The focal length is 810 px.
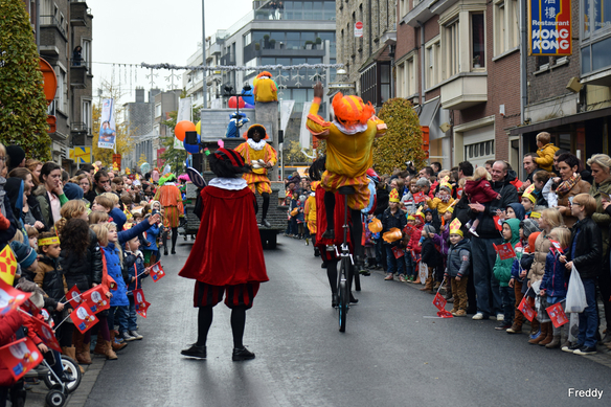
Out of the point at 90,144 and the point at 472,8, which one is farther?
the point at 90,144

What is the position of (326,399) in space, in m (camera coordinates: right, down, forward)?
(0.17, 1.52, 6.33)

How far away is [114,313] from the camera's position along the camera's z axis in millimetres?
8792

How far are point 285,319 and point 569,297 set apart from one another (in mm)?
3564

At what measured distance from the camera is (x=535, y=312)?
8710mm

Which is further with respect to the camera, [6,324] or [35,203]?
[35,203]

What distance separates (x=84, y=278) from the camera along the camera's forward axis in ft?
24.6

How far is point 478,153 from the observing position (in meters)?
26.8

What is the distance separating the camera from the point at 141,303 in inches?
364

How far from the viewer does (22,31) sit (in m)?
12.5

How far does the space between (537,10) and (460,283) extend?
10.4 meters

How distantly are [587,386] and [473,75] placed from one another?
20.4 meters

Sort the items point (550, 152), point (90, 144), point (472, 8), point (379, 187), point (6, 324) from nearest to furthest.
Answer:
point (6, 324) → point (550, 152) → point (379, 187) → point (472, 8) → point (90, 144)

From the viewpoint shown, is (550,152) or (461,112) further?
(461,112)

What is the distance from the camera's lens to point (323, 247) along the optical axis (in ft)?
35.5

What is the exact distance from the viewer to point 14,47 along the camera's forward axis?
12276 millimetres

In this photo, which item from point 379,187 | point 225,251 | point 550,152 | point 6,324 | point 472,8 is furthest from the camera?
point 472,8

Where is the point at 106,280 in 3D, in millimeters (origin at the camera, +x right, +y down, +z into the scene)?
(-1939, 753, 7902)

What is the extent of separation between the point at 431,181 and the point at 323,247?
220 inches

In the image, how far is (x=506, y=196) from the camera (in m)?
10.2

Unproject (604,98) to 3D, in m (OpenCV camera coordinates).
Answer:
(6.51, -2.28, 17.72)

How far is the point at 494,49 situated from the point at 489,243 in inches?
629

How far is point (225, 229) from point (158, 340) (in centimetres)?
190
